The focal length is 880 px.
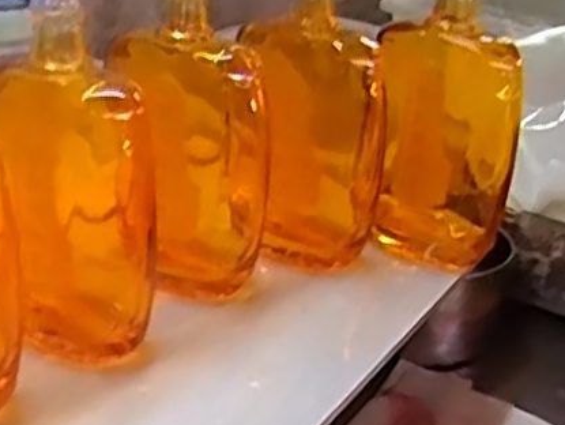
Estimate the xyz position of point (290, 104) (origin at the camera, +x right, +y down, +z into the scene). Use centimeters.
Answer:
(0.5, -6.8, 55.5)

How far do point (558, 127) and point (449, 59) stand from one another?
0.383m

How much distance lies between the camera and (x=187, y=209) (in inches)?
21.35

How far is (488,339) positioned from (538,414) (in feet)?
0.230

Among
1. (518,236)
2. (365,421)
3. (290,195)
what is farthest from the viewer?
(518,236)

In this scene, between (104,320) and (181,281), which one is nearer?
(104,320)

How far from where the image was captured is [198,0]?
0.501 metres

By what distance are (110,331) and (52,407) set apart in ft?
0.175

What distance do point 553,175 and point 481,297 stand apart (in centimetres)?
20.9

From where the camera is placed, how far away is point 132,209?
48.6 centimetres

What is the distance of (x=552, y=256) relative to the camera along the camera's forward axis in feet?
2.478

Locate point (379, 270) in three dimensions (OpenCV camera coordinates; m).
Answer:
(0.066, 0.040, 0.605)

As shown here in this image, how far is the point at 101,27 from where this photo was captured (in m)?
0.944

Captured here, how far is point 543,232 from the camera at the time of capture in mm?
745

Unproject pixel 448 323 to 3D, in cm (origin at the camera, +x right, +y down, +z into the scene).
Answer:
(13.3, 8.9, 71.4)

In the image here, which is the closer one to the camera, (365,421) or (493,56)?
(493,56)

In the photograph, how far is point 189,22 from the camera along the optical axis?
50.7cm

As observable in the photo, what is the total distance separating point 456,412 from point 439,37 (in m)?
0.280

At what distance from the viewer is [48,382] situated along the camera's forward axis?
1.514 ft

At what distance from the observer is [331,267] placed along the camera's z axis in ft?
1.945

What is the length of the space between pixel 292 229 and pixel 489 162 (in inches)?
6.37

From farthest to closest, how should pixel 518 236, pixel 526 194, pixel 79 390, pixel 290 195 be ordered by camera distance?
pixel 526 194 → pixel 518 236 → pixel 290 195 → pixel 79 390

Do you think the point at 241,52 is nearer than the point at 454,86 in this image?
Yes
